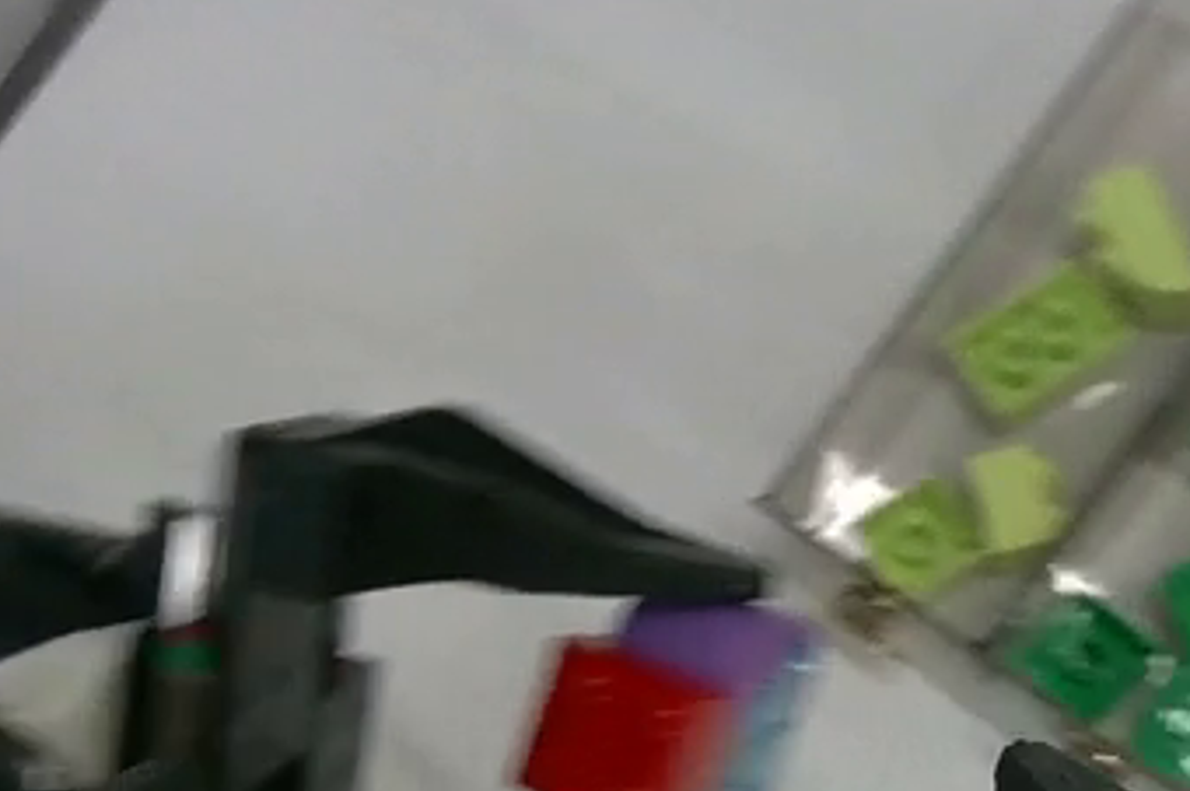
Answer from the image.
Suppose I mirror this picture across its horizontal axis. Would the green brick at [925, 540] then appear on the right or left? right
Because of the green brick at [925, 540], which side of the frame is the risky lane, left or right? right
